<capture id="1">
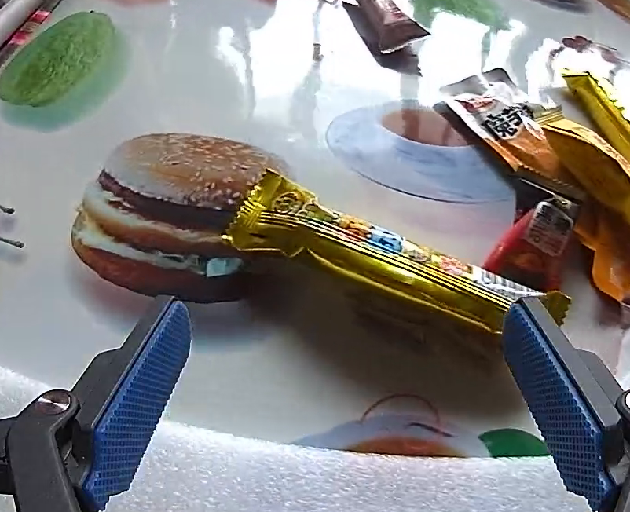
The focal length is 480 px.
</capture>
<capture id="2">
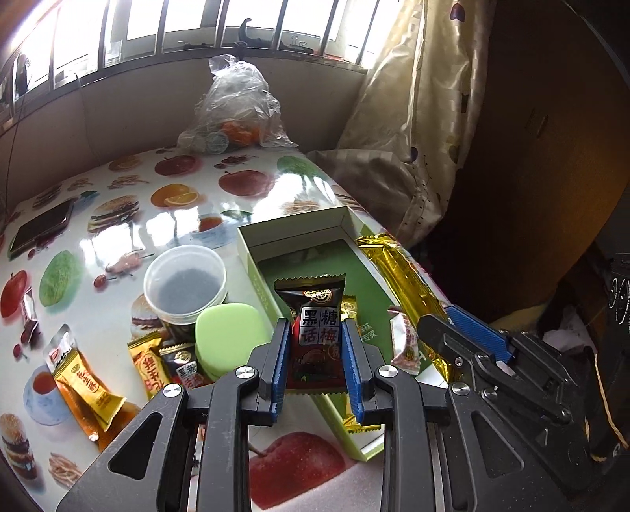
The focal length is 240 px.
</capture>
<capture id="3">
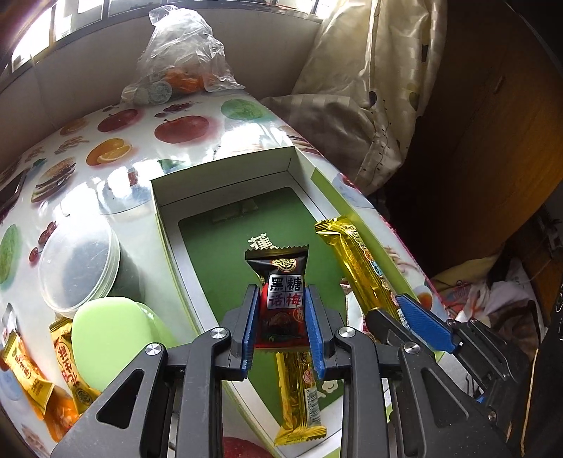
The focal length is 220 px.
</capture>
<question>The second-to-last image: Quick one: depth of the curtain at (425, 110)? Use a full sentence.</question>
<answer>The depth of the curtain at (425, 110) is 482 millimeters.</answer>
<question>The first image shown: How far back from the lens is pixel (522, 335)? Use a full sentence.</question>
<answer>Pixel (522, 335) lies at roughly 103 millimeters from the camera.</answer>
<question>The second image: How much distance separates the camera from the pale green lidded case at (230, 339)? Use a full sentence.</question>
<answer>The z-distance from the camera to the pale green lidded case at (230, 339) is 141 millimeters.</answer>
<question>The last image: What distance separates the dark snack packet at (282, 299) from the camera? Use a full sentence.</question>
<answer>Seen from the camera, the dark snack packet at (282, 299) lies at a depth of 111 millimeters.</answer>
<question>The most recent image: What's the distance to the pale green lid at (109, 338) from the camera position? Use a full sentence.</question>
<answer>The pale green lid at (109, 338) has a depth from the camera of 68 millimeters.</answer>
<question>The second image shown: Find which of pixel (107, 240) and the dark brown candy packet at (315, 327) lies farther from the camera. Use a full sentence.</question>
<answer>From the camera's viewpoint, the farther of pixel (107, 240) and the dark brown candy packet at (315, 327) is pixel (107, 240).</answer>
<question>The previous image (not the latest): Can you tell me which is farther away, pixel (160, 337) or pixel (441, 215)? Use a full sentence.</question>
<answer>Between pixel (160, 337) and pixel (441, 215), the greater distance from the camera belongs to pixel (441, 215).</answer>
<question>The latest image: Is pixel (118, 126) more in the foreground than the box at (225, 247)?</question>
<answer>no</answer>
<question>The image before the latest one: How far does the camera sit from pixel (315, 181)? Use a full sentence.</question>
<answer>Seen from the camera, pixel (315, 181) lies at a depth of 399 millimeters.</answer>
